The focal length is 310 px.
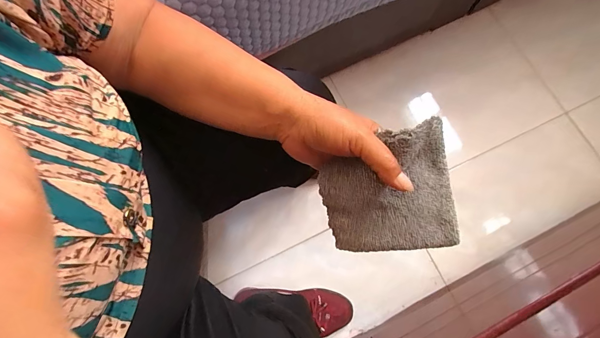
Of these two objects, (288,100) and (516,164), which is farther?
(516,164)

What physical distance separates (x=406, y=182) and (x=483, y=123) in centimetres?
61.8

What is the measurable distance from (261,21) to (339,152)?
0.260m

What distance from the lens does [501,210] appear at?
0.707 m

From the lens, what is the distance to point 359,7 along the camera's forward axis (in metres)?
0.515

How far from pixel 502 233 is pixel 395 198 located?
55.6 cm

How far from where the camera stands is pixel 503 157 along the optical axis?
73.9 cm

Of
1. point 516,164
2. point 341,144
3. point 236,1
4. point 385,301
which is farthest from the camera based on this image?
point 516,164

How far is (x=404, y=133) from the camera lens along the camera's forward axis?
0.859 ft

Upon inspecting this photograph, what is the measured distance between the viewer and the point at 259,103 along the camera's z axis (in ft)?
0.894

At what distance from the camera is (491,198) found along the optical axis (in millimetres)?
714

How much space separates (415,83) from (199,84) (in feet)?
2.095

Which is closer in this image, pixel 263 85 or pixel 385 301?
pixel 263 85

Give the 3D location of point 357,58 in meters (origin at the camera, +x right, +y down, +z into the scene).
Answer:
(0.139, -0.264, 0.749)

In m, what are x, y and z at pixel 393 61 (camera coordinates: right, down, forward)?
(0.234, -0.268, 0.779)

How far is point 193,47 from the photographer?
0.272m

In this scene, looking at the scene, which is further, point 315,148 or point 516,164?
point 516,164

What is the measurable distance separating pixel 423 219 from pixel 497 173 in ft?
1.876

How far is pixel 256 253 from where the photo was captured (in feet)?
2.194

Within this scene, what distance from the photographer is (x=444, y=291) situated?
2.141 ft

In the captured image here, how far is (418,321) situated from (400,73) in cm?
57.1

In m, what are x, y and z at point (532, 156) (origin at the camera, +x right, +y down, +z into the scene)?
(0.551, -0.030, 0.737)

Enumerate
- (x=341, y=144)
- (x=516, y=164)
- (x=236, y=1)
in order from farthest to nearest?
(x=516, y=164) → (x=236, y=1) → (x=341, y=144)
